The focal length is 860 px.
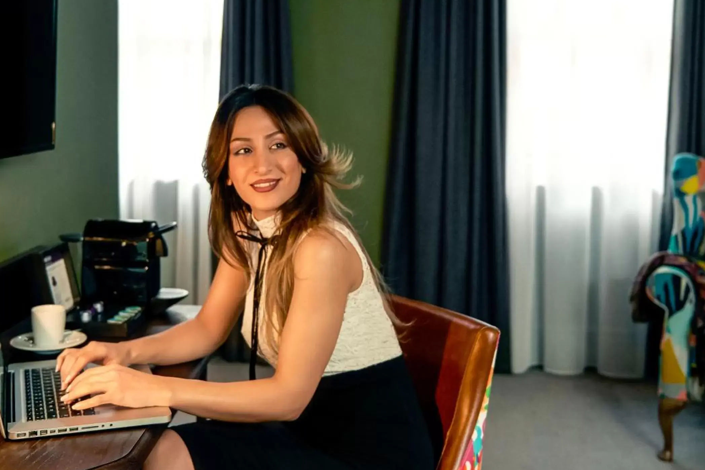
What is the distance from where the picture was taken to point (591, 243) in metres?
3.91

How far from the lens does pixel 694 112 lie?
371cm

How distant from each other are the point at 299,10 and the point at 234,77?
448 mm

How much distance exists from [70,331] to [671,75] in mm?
2865

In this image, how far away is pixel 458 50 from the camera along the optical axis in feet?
12.3

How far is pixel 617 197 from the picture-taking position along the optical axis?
3.83 m

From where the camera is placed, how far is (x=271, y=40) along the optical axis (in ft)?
12.3

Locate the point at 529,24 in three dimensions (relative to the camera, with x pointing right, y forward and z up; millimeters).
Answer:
(778, 3789, 926)

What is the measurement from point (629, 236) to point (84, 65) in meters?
2.44

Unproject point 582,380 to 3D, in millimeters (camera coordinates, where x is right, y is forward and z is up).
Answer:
(1017, 3860, -643)

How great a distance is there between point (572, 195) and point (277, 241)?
2.51 m

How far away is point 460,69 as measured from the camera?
12.3 feet

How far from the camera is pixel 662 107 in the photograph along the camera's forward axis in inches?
149

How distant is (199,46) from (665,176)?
215 cm

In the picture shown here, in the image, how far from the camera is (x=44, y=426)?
133 cm

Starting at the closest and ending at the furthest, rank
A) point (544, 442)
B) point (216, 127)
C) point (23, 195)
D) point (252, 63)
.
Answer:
point (216, 127)
point (23, 195)
point (544, 442)
point (252, 63)

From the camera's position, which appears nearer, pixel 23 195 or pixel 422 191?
pixel 23 195

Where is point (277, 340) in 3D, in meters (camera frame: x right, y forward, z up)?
(-0.14, 1.65, -0.20)

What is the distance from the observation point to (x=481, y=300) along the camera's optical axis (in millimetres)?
3886

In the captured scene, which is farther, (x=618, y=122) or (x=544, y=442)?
(x=618, y=122)

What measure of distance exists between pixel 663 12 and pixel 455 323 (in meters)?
2.67

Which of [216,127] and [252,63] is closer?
[216,127]

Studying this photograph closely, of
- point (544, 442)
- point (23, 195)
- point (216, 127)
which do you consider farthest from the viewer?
point (544, 442)
